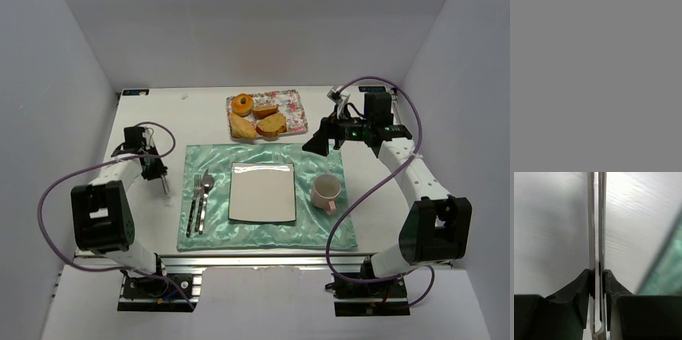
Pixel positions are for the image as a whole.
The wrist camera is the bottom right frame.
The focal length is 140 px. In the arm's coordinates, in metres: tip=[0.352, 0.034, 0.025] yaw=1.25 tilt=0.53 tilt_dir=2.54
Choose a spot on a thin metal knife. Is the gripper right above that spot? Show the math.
Thin metal knife: at (602, 224)
Where the gripper would land: (597, 270)
Error right in the picture: about 0.008 m
Error up in the picture: about 0.050 m
Picture right, in the arm's axes = (cos(yaw), sin(yaw)) = (cos(1.25), sin(1.25)) = (0.315, 0.949)
Picture up, in the arm's axes = (-sin(yaw), cos(yaw)) = (-0.949, 0.315)
Move = error right * picture right + error up * picture up = 0.008 * (0.315, 0.949) + 0.050 * (-0.949, 0.315) = (-0.045, 0.023) m
New position = tip + move = (0.352, 0.034) + (-0.045, 0.023) = (0.307, 0.057) m
Distance to move = sqrt((-0.045)^2 + 0.023^2) = 0.051 m
Lined up (within 0.02 m)? 0.051 >= 0.02, so no
